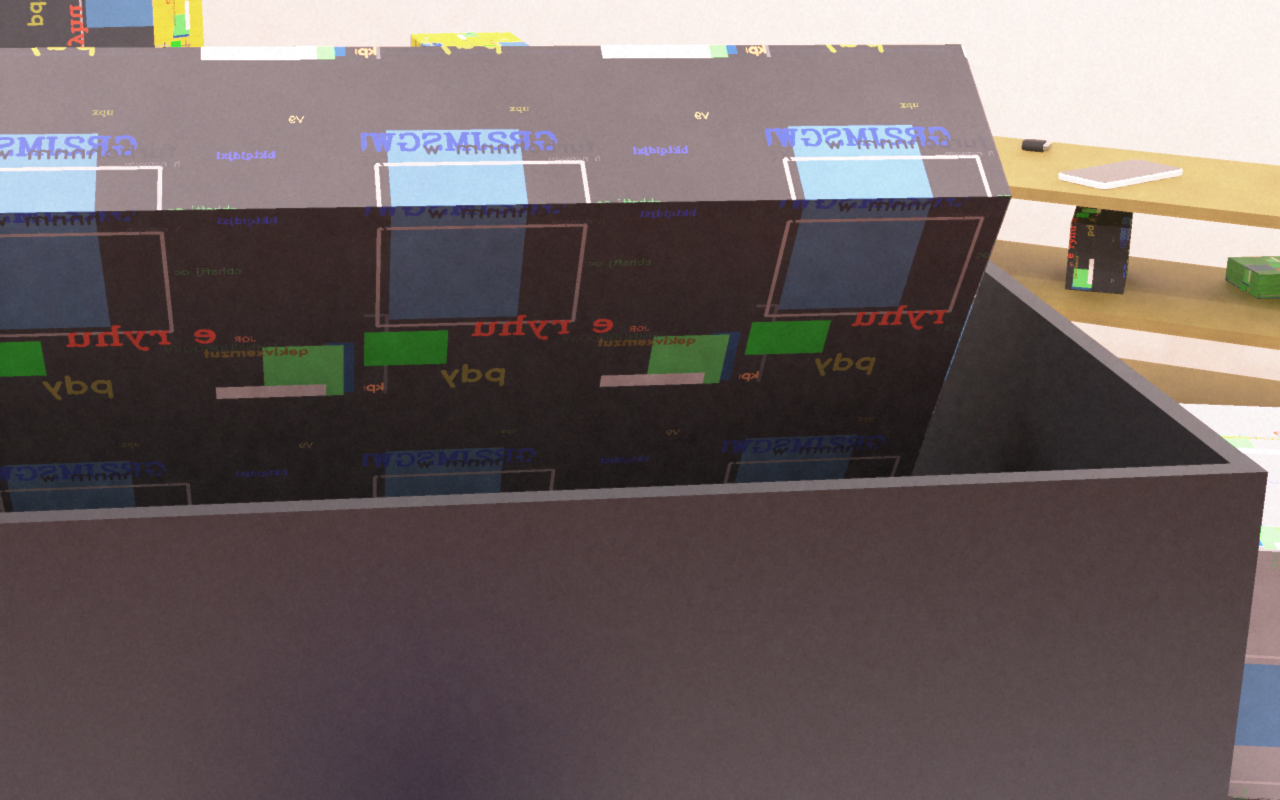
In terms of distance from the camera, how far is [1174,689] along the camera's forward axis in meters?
0.483

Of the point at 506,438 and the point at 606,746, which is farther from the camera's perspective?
the point at 506,438

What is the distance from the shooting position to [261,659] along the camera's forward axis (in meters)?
0.442

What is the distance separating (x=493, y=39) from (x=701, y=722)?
2.867 ft

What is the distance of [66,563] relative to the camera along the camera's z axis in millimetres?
428

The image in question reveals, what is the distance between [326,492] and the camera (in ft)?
1.943

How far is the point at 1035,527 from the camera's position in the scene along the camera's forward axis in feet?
1.520

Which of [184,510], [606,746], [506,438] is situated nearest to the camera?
[184,510]

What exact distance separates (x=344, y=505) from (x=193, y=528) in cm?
3.2

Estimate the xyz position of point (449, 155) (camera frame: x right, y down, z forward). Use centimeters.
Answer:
(-4.8, -6.1, 51.5)

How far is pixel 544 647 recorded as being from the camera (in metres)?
0.452

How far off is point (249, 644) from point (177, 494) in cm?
15.3

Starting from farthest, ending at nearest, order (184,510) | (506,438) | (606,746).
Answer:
1. (506,438)
2. (606,746)
3. (184,510)

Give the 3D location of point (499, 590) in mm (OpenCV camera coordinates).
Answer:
(-31, 41, 446)

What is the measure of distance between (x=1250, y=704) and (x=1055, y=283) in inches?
76.46

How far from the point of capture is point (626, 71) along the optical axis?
0.542 metres

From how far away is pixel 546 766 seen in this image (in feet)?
1.514

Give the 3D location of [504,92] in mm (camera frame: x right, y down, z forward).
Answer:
(-35, -80, 532)

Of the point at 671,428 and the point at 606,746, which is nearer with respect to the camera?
the point at 606,746

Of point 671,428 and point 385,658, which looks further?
point 671,428

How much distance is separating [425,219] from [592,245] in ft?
0.145

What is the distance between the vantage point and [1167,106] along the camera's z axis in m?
3.145

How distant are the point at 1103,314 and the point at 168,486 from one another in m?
1.880
